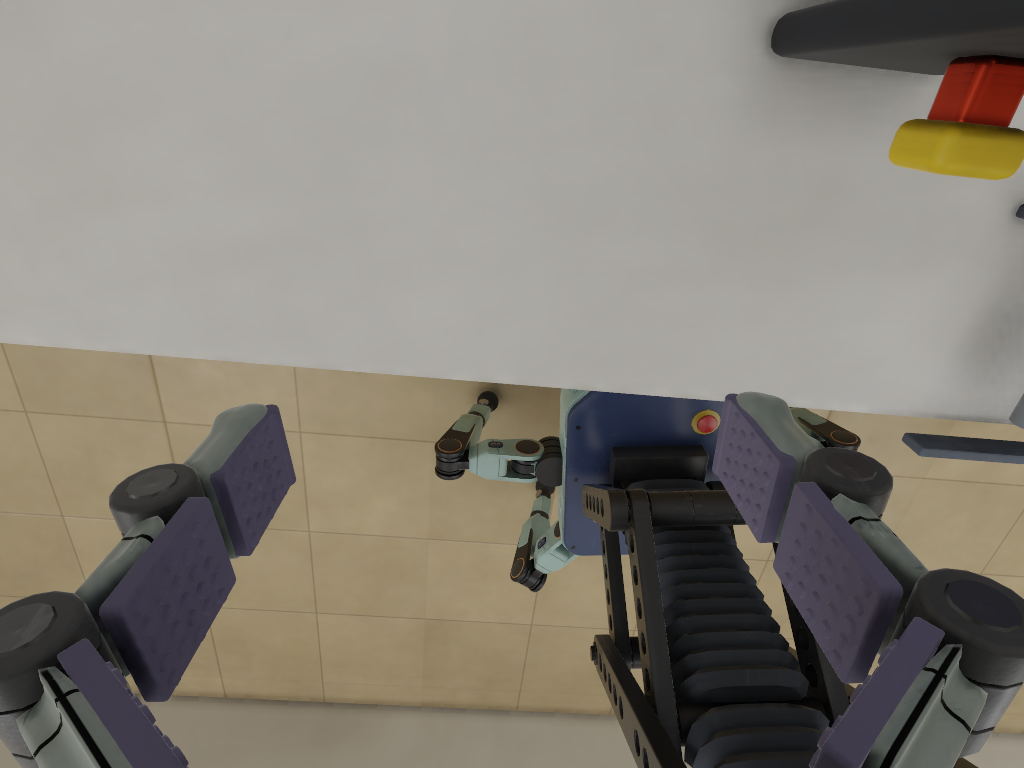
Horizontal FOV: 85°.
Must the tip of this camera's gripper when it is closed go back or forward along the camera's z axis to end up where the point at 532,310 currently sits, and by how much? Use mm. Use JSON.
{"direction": "forward", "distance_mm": 225}

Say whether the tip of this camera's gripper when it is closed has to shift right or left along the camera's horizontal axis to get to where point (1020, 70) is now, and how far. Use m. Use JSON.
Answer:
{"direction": "right", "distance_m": 0.190}

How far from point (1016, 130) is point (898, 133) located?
0.038 metres

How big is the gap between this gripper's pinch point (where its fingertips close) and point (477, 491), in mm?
1252

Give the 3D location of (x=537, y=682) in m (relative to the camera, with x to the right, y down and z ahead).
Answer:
(0.078, 0.914, 1.711)

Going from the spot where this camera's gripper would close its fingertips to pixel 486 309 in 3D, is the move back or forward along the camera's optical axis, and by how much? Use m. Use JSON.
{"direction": "forward", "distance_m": 0.225}

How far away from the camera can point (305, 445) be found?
50.91 inches

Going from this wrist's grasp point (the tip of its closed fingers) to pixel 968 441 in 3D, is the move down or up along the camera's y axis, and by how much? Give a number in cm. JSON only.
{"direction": "down", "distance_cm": 2.9}

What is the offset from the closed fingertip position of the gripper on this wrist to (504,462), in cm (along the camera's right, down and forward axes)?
(-1.1, 12.9, 86.8)

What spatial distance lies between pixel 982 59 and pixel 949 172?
0.130ft

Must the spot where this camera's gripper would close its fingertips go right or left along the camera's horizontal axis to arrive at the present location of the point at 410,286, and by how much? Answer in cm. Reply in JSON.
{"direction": "left", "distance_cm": 6.3}

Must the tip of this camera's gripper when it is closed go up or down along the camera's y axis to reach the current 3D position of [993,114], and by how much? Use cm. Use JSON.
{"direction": "up", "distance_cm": 11.6}

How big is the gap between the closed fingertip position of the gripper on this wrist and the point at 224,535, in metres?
0.065

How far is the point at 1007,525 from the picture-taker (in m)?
1.444

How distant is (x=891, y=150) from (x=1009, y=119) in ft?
0.124

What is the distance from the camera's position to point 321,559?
1.460 metres

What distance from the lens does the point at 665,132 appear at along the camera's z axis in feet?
1.038

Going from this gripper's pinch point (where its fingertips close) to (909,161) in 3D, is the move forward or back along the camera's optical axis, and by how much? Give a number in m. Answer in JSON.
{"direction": "forward", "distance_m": 0.091}

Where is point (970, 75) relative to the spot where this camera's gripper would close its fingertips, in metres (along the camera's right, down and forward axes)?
(0.176, -0.129, 0.072)

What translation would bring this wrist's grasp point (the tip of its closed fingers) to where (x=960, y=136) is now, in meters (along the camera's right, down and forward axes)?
(0.171, -0.106, 0.072)
